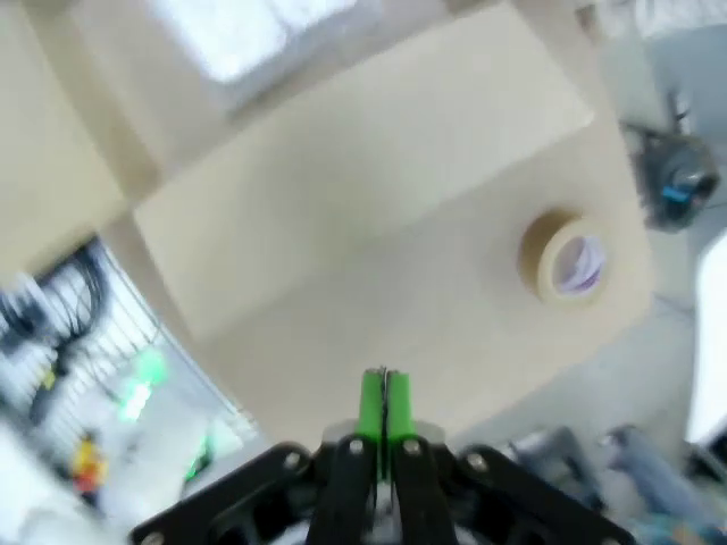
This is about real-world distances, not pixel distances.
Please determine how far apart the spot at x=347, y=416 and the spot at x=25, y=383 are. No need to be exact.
~618 mm.

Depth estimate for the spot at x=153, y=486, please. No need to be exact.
~439 mm.

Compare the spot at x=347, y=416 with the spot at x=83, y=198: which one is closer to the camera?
The spot at x=83, y=198.

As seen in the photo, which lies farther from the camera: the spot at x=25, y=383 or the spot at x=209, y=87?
The spot at x=25, y=383.

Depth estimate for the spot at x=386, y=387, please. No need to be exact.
~133 mm.

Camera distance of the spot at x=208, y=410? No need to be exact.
~641 mm.

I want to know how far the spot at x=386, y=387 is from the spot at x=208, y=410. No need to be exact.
~606 mm.

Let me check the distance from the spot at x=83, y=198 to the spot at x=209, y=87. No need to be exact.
~167 mm.

